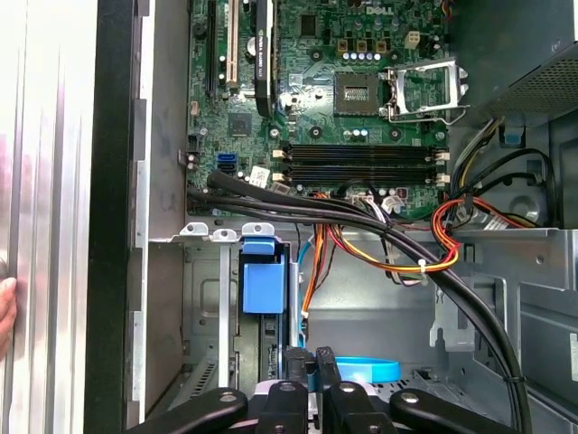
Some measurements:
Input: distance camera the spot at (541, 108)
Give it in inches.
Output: ~11.9 in
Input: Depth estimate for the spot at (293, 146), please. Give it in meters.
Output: ~0.332 m
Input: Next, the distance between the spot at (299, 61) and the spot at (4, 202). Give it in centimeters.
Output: ~32.2 cm
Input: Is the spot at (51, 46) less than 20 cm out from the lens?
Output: Nope
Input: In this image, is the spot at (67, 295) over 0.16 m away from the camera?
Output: Yep
